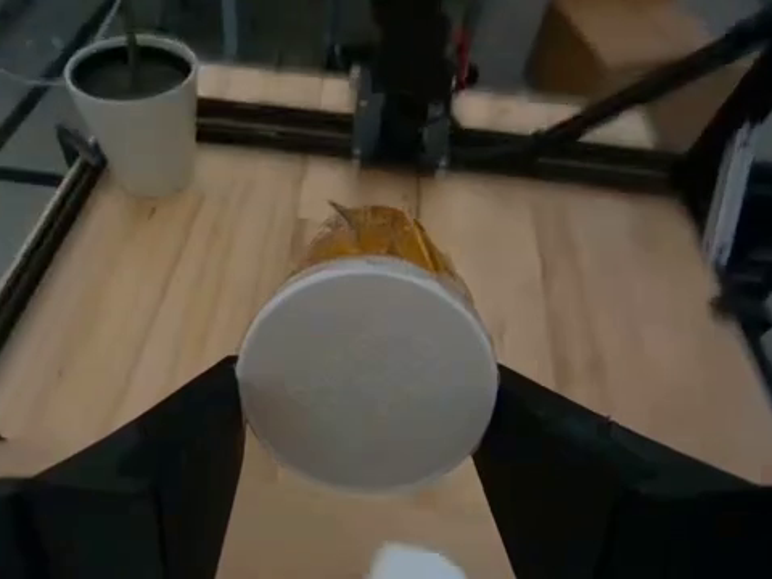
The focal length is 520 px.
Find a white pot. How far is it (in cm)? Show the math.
Location: (140, 127)
Opposite edges: (81, 114), (195, 114)
Size in the image = 195 - 81 = 114 px
Physical size ~ 11.7 cm
Distance from the camera = focal length * physical size / size in the image = 520 * 11.7 / 114 = 53.4 cm
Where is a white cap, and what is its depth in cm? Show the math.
Location: (365, 370)
Opposite edges: (317, 479), (421, 271)
Size in the image = sqrt((421 - 317)**2 + (479 - 271)**2) = 233 px
Physical size ~ 4.6 cm
Distance from the camera = focal length * physical size / size in the image = 520 * 4.6 / 233 = 10.3 cm
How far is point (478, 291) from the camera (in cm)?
55.7
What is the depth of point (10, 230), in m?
1.735
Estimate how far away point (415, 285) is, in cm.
9.3
